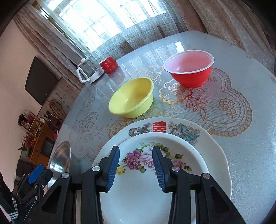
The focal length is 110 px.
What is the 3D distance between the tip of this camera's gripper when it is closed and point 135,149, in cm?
3.1

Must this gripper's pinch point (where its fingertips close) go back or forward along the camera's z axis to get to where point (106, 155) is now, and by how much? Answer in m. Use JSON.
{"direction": "forward", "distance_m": 0.036}

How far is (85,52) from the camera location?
0.880 meters

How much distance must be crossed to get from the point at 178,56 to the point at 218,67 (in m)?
0.116

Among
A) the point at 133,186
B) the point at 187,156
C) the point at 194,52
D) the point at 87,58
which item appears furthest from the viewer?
the point at 87,58

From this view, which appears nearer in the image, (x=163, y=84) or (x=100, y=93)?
(x=163, y=84)

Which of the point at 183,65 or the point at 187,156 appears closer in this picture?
the point at 187,156

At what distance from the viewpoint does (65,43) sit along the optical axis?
2.262ft

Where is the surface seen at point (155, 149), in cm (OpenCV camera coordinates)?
(2.1, 3.1, 10.8)

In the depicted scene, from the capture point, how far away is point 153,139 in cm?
14.3

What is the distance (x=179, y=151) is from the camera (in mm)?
119

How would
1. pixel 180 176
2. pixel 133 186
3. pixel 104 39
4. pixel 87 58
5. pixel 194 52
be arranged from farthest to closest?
pixel 104 39 > pixel 87 58 > pixel 194 52 > pixel 133 186 > pixel 180 176

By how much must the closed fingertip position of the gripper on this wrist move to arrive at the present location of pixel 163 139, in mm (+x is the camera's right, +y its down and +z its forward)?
(35, -11, 4)

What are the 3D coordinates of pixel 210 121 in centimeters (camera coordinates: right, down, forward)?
(12.2, 0.1, 14.2)

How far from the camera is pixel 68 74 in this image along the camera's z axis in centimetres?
101.4

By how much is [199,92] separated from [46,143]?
3.409m

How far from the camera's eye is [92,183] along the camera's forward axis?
0.060 meters

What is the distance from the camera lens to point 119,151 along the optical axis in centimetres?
11.7

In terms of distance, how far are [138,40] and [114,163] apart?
104.8cm

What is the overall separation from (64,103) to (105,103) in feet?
5.422

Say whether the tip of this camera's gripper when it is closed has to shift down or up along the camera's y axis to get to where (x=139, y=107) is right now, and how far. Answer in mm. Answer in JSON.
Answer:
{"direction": "up", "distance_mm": 61}

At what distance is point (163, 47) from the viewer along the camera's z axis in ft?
1.422

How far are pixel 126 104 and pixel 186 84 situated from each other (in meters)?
0.157

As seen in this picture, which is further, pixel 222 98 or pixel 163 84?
pixel 163 84

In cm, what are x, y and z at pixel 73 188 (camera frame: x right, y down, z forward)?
(-4.9, 5.4, 6.0)

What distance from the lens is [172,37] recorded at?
49.7 cm

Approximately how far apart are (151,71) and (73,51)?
100.3 cm
